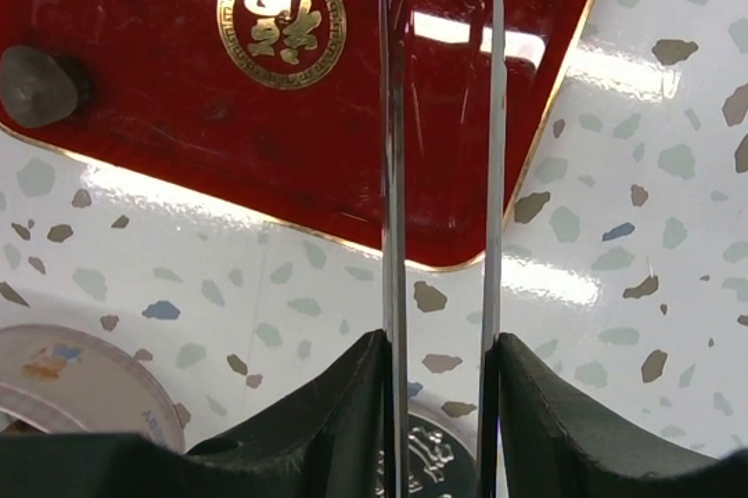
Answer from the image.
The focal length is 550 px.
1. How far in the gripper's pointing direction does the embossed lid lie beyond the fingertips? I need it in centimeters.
Around 4 cm to go.
